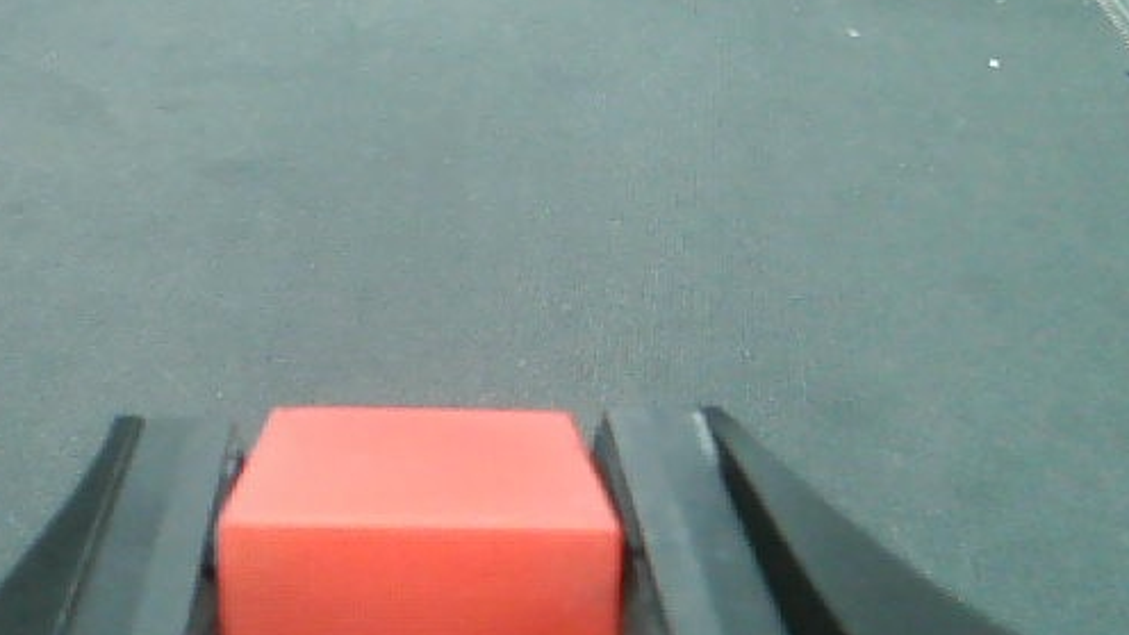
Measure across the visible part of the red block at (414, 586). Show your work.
Real size ≈ 3.2 cm
Edge pixels: (221, 586), (617, 586)
Apparent size = 617 − 221 = 396 px
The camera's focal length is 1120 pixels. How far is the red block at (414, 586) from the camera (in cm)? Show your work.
Distance = focal length × real size ÷ apparent size = 1120 × 3.2 ÷ 396 = 9.1 cm
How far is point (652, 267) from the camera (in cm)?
59.1
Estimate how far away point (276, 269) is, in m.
0.597
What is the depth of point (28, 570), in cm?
9.0
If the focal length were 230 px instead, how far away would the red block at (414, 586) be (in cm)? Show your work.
Distance = focal length × real size ÷ apparent size = 230 × 3.2 ÷ 396 = 1.9 cm
